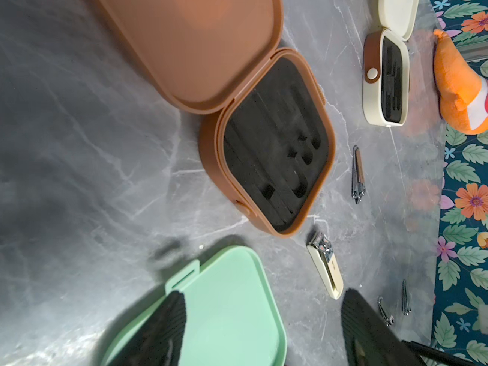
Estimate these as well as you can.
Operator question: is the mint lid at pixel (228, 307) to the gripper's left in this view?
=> Yes
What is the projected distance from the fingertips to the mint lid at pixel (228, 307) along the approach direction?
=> 48 millimetres
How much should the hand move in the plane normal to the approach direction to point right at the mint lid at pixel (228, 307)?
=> 28 millimetres left, then 74 millimetres down
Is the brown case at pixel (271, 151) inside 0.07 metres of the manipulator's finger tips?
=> No
